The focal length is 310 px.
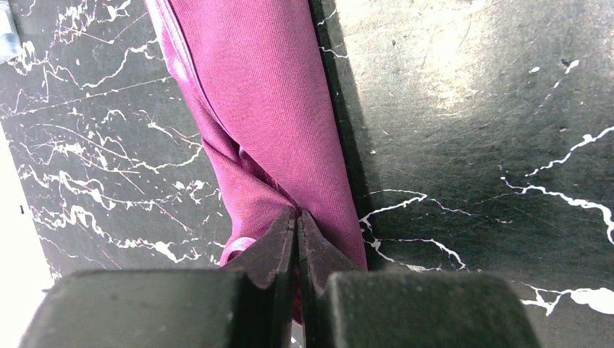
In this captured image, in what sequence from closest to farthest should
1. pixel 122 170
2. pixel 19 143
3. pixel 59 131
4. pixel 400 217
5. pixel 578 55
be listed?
pixel 578 55, pixel 400 217, pixel 122 170, pixel 59 131, pixel 19 143

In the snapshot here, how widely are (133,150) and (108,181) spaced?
63 mm

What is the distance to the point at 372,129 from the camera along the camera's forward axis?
0.126 metres

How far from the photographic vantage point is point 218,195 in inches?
7.59

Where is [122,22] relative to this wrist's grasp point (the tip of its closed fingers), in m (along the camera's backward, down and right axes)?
(-0.056, -0.120, -0.116)

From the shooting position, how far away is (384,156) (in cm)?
12.6

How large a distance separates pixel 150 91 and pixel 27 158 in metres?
0.319

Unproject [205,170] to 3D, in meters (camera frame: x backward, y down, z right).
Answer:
(-0.193, -0.004, -0.059)

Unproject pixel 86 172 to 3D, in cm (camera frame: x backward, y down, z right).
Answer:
(-30.1, -0.4, -20.9)

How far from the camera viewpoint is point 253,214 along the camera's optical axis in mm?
140

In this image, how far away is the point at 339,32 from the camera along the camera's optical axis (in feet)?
0.405

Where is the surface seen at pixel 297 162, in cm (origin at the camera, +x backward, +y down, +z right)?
(-12.4, -0.6, -0.2)

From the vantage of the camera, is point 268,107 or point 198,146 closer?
point 268,107

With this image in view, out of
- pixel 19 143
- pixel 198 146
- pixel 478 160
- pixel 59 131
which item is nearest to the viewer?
pixel 478 160

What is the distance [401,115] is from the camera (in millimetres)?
118

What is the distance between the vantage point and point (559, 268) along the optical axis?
0.101 meters

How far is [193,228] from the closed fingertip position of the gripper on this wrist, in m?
0.101

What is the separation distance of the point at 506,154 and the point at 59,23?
1.082 feet

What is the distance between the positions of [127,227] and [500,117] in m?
0.289

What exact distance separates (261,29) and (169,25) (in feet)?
0.150

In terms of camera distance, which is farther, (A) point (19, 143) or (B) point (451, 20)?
(A) point (19, 143)

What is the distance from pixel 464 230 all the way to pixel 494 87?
0.167 ft

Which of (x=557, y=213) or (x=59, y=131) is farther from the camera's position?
(x=59, y=131)

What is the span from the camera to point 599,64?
0.277ft

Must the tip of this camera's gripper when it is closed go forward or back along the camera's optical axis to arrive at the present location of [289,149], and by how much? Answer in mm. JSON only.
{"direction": "back", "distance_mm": 26}

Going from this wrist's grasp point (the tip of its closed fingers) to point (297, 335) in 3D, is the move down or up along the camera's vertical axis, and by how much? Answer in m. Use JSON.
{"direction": "down", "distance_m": 0.075}

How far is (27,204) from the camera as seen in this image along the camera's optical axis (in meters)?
0.453
